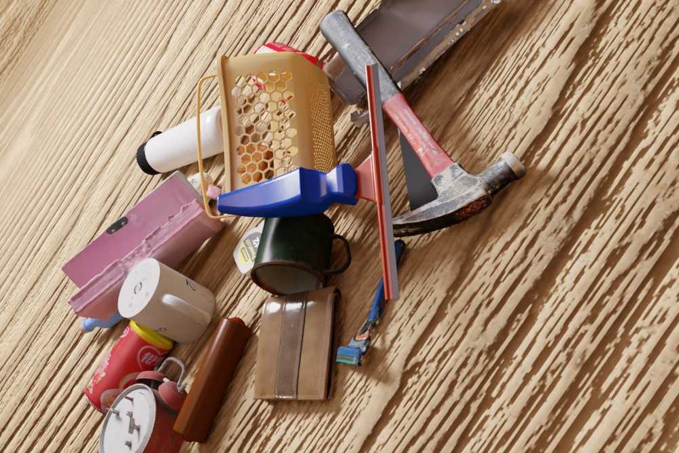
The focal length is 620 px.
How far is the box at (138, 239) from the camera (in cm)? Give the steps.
Edges: (70, 305), (200, 198)
True size ≈ 24.1 cm
Size in pixels = √((200 − 70)² + (305 − 198)²) = 168 px
Depth = focal length × true size ÷ size in pixels = 620 × 24.1 ÷ 168 = 88.9 cm
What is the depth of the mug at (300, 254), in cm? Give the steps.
Edges: (254, 259), (351, 259)
True size ≈ 10.8 cm
Size in pixels = 351 − 254 = 97 px
Depth = focal length × true size ÷ size in pixels = 620 × 10.8 ÷ 97 = 69.0 cm
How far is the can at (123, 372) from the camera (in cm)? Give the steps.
Edges: (153, 331), (98, 411)
True size ≈ 13.1 cm
Size in pixels = √((153 − 98)² + (411 − 331)²) = 97 px
Depth = focal length × true size ÷ size in pixels = 620 × 13.1 ÷ 97 = 83.7 cm
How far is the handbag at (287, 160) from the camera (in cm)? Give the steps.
Edges: (228, 167), (335, 146)
True size ≈ 14.8 cm
Size in pixels = √((335 − 228)² + (167 − 146)²) = 109 px
Depth = focal length × true size ÷ size in pixels = 620 × 14.8 ÷ 109 = 84.2 cm
